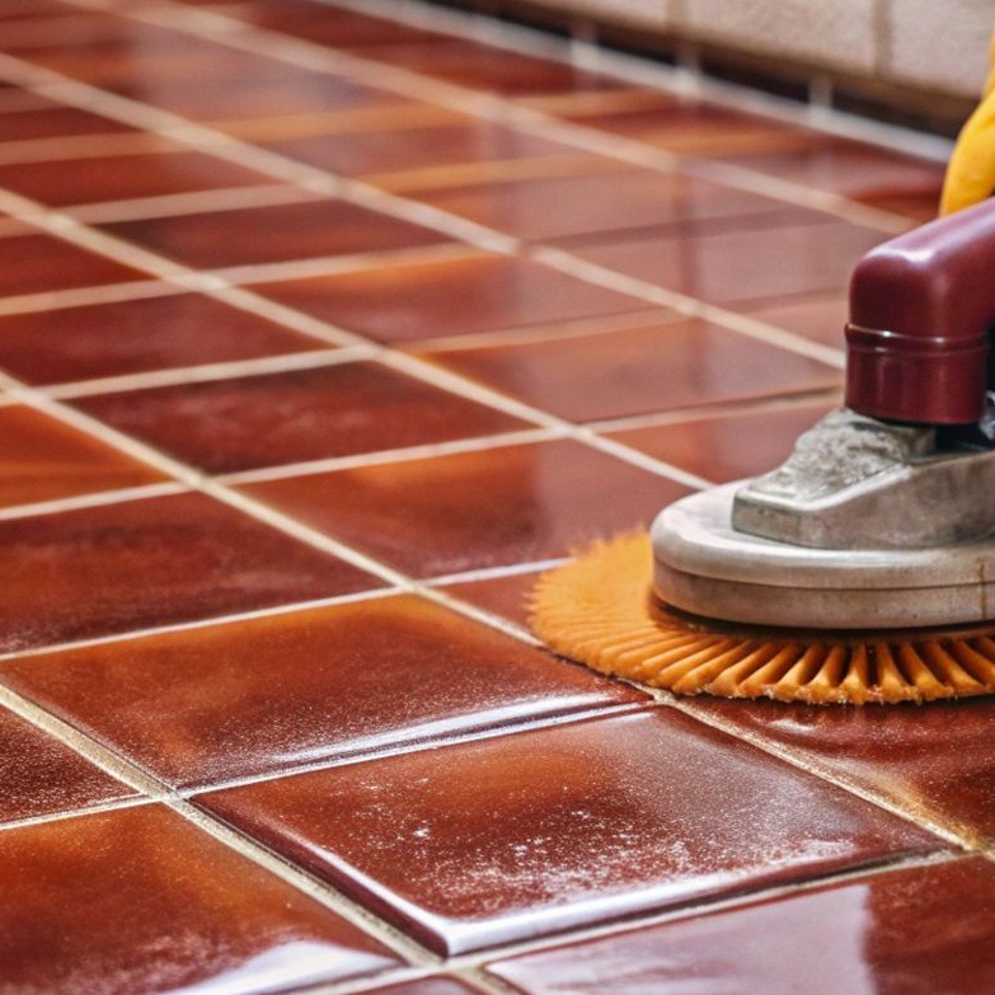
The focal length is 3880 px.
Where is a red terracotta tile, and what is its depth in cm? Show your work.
Location: (566, 825)
Endpoints: (217, 812), (930, 838)
Span in the image = sqrt((930 - 217)**2 + (838 - 812)**2) = 713 px
True span ~ 19.1 cm
Distance from the camera = focal length * true span / span in the image = 3880 * 19.1 / 713 = 103.9 cm
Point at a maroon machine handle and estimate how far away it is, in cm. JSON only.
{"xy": [951, 299], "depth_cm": 110.8}
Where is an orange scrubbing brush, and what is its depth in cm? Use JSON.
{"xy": [866, 662], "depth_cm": 113.7}
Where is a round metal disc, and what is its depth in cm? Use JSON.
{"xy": [890, 581], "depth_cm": 112.9}
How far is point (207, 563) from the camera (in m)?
1.264
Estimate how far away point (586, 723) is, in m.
1.113
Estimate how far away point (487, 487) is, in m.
1.354
